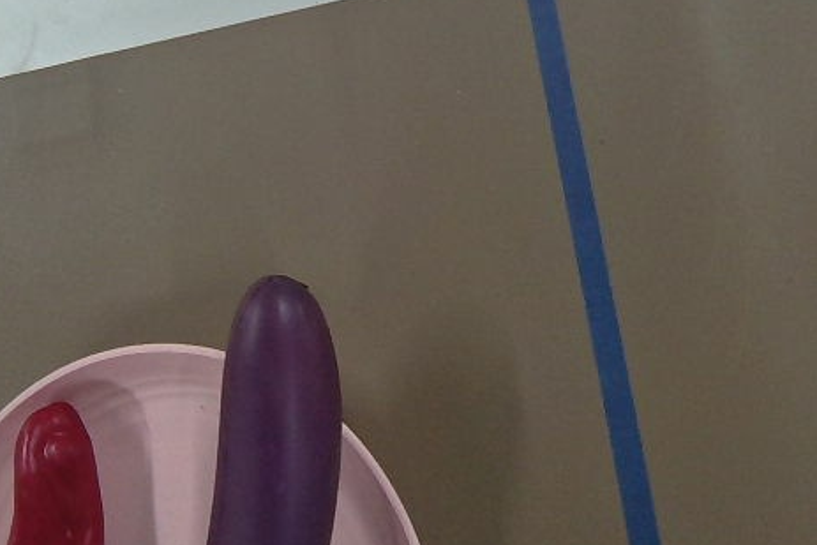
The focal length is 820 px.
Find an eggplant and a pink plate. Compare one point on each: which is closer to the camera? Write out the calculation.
Eggplant: at (279, 415), depth: about 25.0 cm
Pink plate: at (145, 401), depth: about 32.1 cm
Compare the depths: 25.0 < 32.1
Answer: eggplant
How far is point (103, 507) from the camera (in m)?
0.320
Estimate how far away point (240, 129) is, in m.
0.341
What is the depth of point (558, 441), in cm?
29.1
